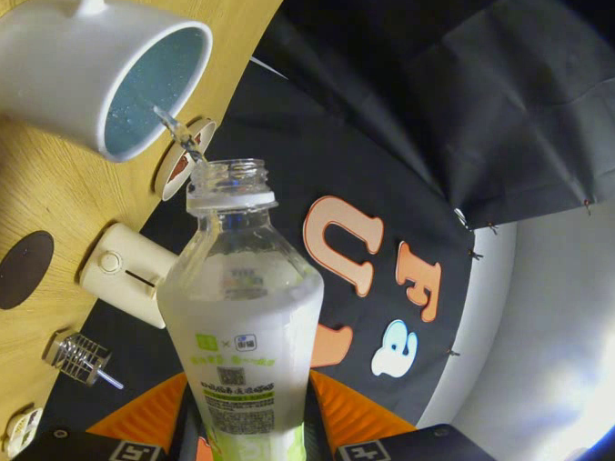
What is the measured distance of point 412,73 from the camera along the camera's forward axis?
84.5cm

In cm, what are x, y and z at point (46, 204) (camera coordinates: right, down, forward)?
(-21.5, -3.0, 17.9)

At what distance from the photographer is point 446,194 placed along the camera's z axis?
1343 mm

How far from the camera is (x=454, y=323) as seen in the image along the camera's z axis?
124.9 centimetres

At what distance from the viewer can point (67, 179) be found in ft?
0.650

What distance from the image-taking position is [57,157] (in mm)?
165

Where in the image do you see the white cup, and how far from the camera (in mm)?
(64, 76), 52 mm

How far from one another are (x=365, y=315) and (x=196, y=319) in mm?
894

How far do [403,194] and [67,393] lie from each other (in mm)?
1351

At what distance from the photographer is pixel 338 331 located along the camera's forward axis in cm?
82.4

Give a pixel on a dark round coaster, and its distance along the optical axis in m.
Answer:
(22, 270), 0.173 m

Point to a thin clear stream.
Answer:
(179, 135)

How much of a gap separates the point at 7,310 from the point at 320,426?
30.6 cm

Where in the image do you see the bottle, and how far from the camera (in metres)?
[245,336], 0.079 metres

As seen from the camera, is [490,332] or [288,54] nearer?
[288,54]

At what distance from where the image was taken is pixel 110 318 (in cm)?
51.7

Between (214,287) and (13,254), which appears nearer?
(214,287)

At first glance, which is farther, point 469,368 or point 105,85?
point 469,368

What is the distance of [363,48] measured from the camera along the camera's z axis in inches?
31.59

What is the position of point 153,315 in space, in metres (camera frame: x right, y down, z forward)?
(-0.222, 0.142, 0.377)

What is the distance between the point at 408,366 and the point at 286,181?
89.0cm
